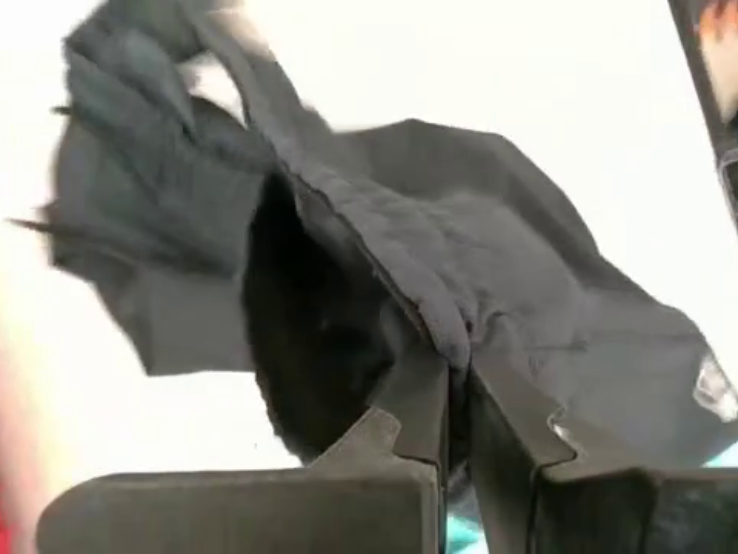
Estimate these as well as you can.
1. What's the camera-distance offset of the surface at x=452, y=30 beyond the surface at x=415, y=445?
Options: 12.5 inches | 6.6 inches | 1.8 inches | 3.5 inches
12.5 inches
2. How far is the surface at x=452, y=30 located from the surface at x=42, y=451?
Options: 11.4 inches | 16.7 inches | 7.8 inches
16.7 inches
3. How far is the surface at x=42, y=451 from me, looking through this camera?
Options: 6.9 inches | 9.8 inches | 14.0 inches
14.0 inches
